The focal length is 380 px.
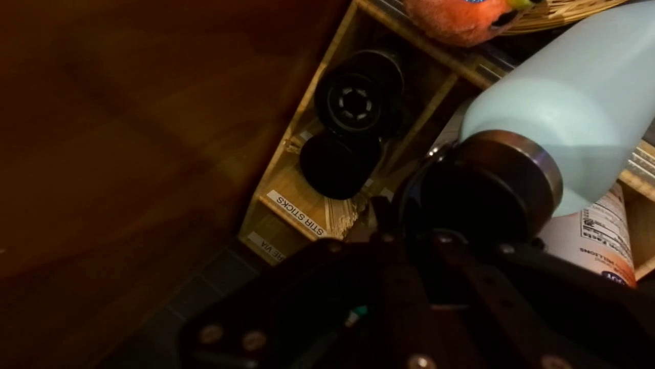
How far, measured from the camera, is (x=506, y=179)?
140 millimetres

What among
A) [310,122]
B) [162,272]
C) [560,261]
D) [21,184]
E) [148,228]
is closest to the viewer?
[560,261]

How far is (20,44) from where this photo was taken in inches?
4.44

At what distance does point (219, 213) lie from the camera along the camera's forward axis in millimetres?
376

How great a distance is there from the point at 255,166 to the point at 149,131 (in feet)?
0.614

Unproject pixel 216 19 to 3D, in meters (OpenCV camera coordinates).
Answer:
(-0.055, -0.081, 0.184)

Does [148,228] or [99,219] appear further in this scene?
[148,228]

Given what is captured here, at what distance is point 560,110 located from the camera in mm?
156

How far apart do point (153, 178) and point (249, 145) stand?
11.2 cm

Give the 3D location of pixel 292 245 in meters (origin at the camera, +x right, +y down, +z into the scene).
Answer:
(-0.045, 0.076, 0.478)

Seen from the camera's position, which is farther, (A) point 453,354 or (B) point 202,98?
(B) point 202,98

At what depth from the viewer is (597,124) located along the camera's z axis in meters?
0.155

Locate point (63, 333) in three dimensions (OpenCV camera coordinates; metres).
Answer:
(-0.177, 0.099, 0.251)

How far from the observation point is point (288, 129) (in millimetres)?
369

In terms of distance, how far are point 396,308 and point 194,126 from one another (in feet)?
0.601

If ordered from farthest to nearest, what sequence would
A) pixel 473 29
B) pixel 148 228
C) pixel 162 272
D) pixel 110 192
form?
pixel 162 272 > pixel 148 228 > pixel 473 29 > pixel 110 192

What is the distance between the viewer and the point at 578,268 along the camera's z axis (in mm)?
111

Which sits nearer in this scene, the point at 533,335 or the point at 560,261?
the point at 533,335

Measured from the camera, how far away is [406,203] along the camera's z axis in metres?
0.156

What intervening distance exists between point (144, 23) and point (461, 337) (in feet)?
0.509

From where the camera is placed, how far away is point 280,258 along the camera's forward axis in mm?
468

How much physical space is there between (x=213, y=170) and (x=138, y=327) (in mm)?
210

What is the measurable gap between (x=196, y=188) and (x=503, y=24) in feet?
0.777
